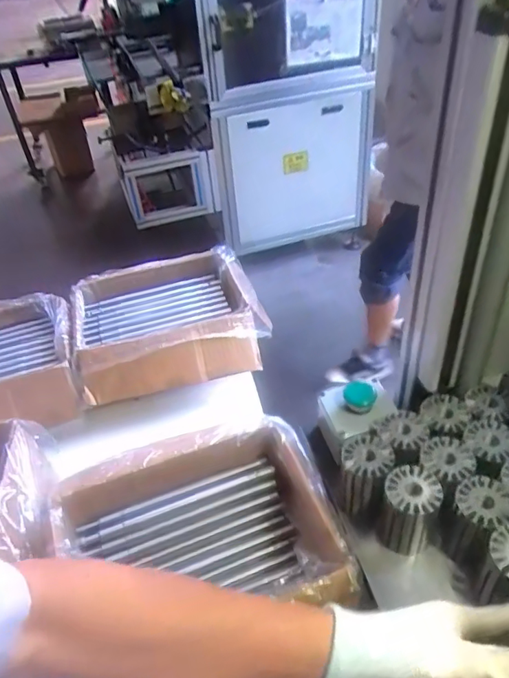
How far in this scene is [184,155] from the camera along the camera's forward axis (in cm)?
240.2

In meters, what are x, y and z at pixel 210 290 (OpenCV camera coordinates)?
(-0.082, -0.090, 0.967)

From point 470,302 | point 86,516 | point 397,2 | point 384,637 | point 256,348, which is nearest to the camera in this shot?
point 384,637

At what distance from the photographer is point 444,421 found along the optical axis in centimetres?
57.2

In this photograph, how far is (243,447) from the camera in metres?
0.651

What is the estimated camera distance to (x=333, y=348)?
2129 millimetres

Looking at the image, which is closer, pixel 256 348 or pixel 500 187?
pixel 500 187

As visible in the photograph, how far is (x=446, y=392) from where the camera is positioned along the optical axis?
595mm

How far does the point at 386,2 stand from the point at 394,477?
7.637 ft

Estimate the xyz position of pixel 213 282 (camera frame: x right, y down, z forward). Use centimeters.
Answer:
(-7.6, -10.5, 97.2)

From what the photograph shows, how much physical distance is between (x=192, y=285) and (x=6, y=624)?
73.6 centimetres

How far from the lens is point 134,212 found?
2.333 metres

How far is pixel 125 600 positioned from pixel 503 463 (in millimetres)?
383

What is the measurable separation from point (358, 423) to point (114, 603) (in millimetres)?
350

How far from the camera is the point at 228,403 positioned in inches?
34.18

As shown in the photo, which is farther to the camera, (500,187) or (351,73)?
(351,73)

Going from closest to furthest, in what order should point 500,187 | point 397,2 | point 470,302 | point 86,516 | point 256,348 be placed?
1. point 500,187
2. point 470,302
3. point 86,516
4. point 256,348
5. point 397,2

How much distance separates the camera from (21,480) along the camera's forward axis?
59.2 centimetres

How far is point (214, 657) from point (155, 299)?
0.699 m

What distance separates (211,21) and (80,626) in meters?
2.699

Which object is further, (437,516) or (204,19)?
(204,19)

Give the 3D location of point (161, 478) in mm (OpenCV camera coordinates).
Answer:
(-113, 170, 640)

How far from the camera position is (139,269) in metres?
1.009
